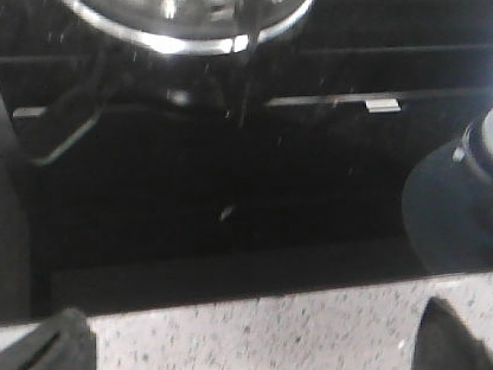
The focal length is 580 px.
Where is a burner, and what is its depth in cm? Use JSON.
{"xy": [166, 10], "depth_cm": 33.2}
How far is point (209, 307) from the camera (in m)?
0.273
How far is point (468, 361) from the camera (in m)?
0.094
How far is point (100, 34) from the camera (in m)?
0.335
